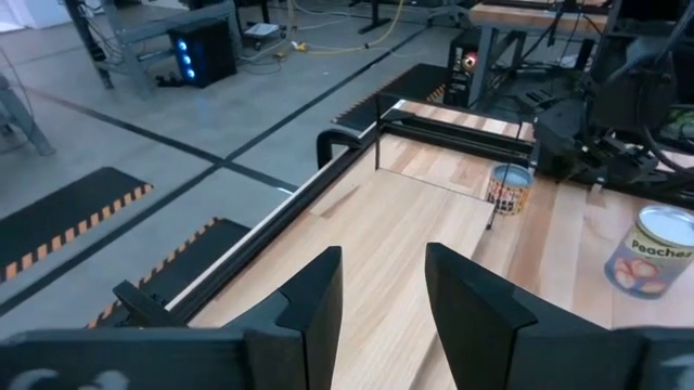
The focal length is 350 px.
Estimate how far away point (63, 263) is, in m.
1.630
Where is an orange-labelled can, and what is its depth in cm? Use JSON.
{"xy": [508, 190], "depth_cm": 54.6}
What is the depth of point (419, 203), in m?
0.537
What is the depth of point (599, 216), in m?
0.562
